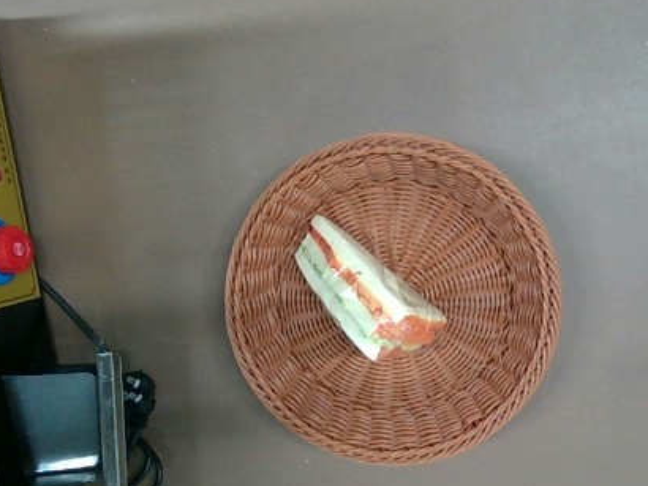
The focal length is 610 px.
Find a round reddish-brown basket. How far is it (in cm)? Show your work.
Position in the image: (422, 202)
Edge pixels: (226, 299), (560, 299)
Size in pixels = 560 − 226 = 334 px
Physical size ≈ 29.0 cm
Distance from the camera = focal length × physical size ÷ size in pixels = 610 × 29.0 ÷ 334 = 53.0 cm
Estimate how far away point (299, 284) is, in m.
0.58
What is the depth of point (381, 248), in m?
0.56
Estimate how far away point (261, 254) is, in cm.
54.7
